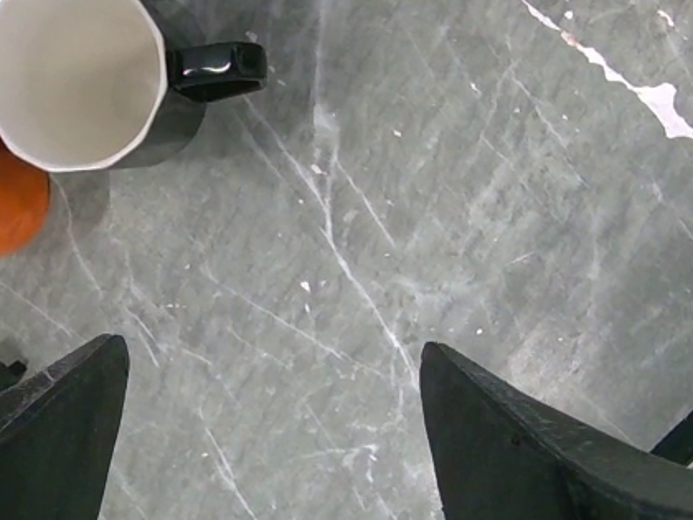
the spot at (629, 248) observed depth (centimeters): 37
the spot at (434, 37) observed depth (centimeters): 36
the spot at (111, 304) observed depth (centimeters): 39
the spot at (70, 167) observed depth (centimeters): 26
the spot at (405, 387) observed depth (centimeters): 38
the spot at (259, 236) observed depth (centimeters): 38
